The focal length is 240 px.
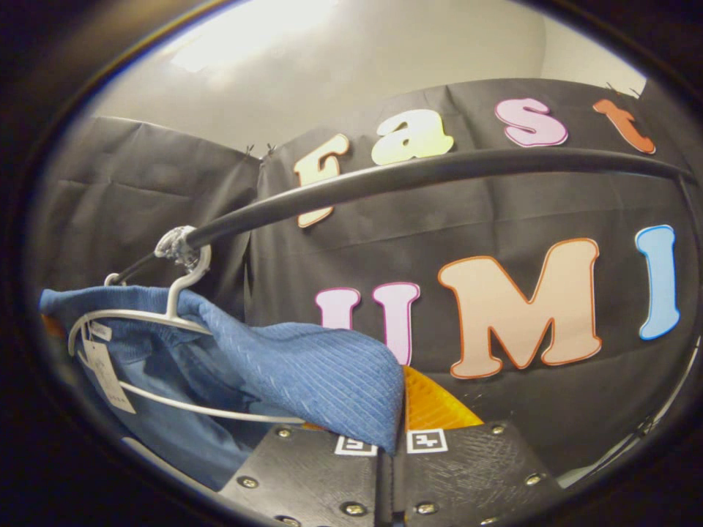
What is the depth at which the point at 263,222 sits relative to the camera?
13.5cm

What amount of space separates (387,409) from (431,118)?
76.2cm

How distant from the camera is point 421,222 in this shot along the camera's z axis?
52.6 centimetres

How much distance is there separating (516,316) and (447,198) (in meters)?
0.337

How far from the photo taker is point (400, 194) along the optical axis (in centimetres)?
57.0

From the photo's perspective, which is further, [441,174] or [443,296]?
[443,296]

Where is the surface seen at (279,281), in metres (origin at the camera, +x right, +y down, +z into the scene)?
(-0.251, 0.068, 0.775)

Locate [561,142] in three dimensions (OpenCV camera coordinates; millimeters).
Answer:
(500, -362, 320)

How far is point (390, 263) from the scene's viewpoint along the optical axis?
0.561 m

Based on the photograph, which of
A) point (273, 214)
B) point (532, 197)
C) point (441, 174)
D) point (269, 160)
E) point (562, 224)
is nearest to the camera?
point (441, 174)

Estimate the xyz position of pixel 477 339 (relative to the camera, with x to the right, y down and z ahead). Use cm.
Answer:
(25.5, 18.0, 40.7)

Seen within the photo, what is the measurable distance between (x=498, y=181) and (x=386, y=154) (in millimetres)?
330

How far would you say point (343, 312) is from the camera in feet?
2.012

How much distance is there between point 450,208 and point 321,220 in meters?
0.393

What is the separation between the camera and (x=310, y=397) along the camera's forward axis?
0.275 ft

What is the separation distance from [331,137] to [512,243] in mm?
737

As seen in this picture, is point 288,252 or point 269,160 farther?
point 269,160

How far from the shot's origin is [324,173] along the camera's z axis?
728 mm

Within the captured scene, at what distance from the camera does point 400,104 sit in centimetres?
61.5

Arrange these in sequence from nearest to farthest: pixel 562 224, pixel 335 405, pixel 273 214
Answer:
pixel 335 405, pixel 273 214, pixel 562 224

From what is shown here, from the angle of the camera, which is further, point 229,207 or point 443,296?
point 229,207

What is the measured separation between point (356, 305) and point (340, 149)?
0.578 metres

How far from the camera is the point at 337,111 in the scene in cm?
82.0
